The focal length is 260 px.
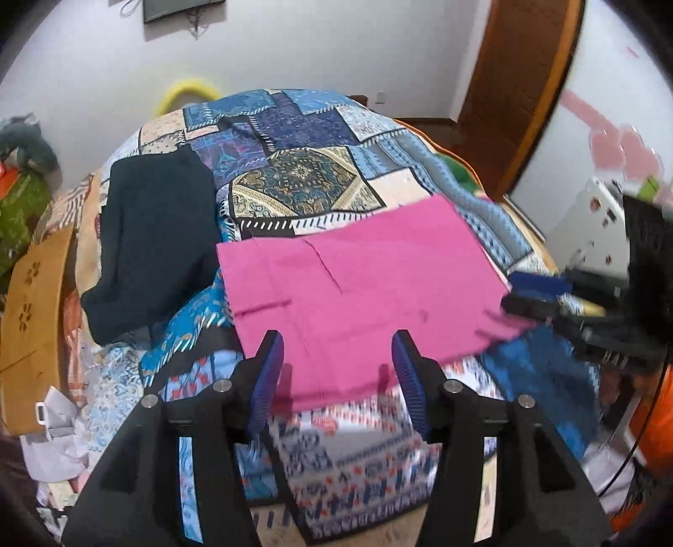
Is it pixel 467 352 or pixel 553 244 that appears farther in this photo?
pixel 553 244

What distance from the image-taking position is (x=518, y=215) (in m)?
1.16

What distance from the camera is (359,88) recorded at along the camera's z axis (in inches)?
56.11

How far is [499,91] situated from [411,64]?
2.420 feet

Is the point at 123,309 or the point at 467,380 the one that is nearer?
the point at 467,380

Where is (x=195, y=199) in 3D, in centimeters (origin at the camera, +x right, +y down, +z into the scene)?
(-21.1, -10.6, 33.2)

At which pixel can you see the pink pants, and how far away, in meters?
[358,290], 0.238 meters

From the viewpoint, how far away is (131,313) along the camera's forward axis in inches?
9.97

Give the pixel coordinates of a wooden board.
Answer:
(36, 302)

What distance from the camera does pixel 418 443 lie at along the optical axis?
130mm

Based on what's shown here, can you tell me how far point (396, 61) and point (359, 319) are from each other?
191.7 cm

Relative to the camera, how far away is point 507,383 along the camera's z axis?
168 millimetres

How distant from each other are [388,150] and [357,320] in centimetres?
44.8

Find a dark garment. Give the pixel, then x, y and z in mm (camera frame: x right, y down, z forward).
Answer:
(156, 243), at (-255, -38, 297)

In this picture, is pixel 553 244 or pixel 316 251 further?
pixel 553 244

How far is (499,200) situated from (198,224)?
1532mm

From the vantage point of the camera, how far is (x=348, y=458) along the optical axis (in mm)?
125

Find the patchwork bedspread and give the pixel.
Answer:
(303, 176)

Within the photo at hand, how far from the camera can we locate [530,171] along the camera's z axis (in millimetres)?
1026

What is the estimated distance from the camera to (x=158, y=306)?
0.26m

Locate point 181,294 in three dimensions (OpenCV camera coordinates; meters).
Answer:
(-0.191, 0.029, 0.274)
